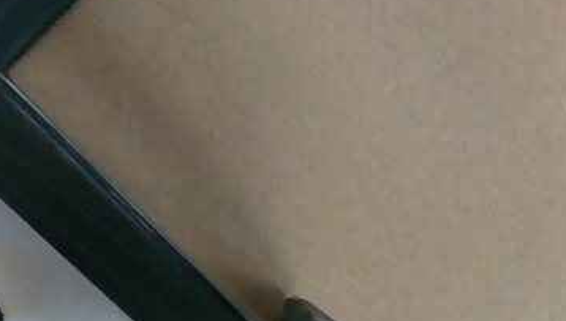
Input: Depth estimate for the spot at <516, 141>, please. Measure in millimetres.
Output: It's roughly 166 millimetres from the lens.
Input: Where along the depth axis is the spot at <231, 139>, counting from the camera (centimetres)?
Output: I'd say 14.5 centimetres.
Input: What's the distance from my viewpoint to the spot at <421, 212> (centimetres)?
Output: Roughly 16.2 centimetres.
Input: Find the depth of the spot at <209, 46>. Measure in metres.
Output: Maybe 0.141 metres.
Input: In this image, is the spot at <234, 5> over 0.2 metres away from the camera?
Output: No.
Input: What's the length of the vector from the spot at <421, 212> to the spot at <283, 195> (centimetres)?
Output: 3.2 centimetres
